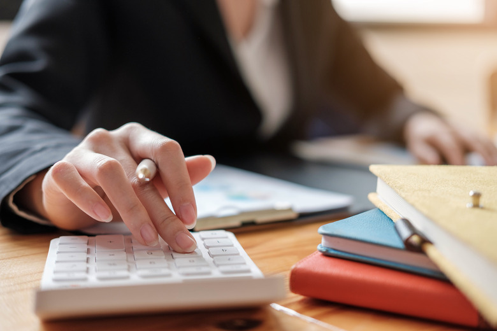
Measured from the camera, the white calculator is 15 in away.
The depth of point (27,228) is 20 in.
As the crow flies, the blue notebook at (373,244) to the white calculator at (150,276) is 5 in.
